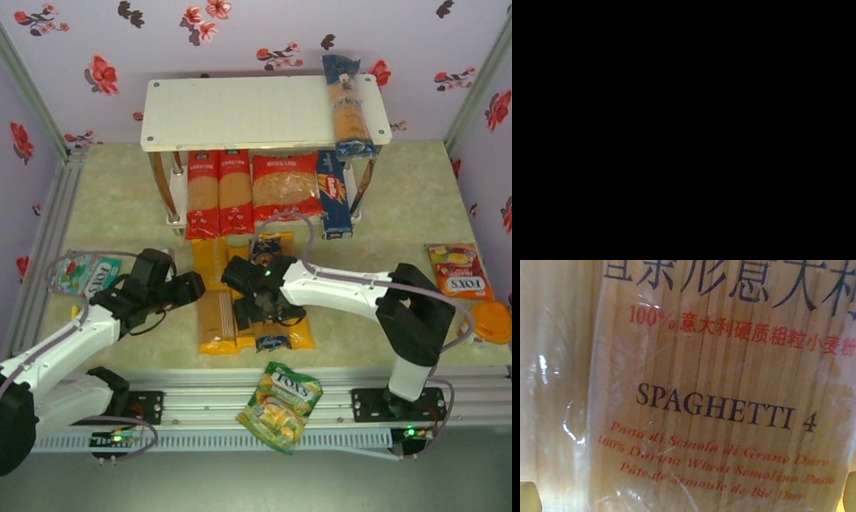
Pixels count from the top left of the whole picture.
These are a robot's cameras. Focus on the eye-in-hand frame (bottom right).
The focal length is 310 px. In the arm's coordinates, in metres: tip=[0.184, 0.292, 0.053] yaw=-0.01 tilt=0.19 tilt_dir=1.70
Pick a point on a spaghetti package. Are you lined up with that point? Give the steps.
Spaghetti package: at (745, 380)
Going straight down, the gripper lands at: (691, 491)
Offset right in the picture ≈ 0.015 m
Offset up in the picture ≈ 0.037 m
Picture right, in the arm's axes = (cos(yaw), sin(yaw)) = (cos(-0.01), sin(-0.01)) = (1.000, -0.010)
Picture up, in the arm's axes = (-sin(yaw), cos(yaw)) = (0.010, 1.000)
Move = offset right * picture right + offset up * picture up = 0.015 * (1.000, -0.010) + 0.037 * (0.010, 1.000) = (0.015, 0.037) m
New position = tip + move = (0.184, 0.292) + (0.015, 0.037) = (0.199, 0.329) m
Distance to move = sqrt(0.015^2 + 0.037^2) = 0.040 m
Lined up (within 0.02 m)? 0.040 >= 0.02, so no
